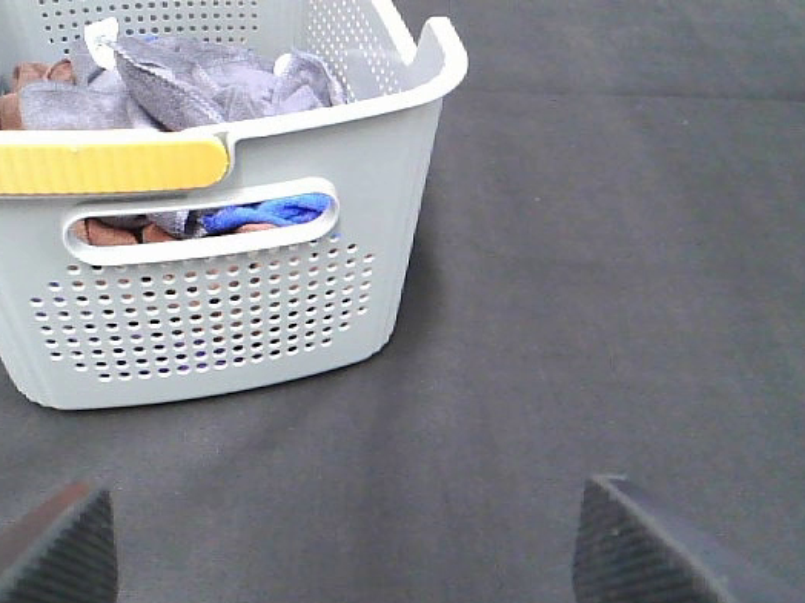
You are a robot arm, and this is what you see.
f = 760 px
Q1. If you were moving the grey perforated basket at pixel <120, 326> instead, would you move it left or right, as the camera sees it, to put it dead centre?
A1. right

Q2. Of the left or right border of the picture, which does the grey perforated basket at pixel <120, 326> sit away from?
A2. right

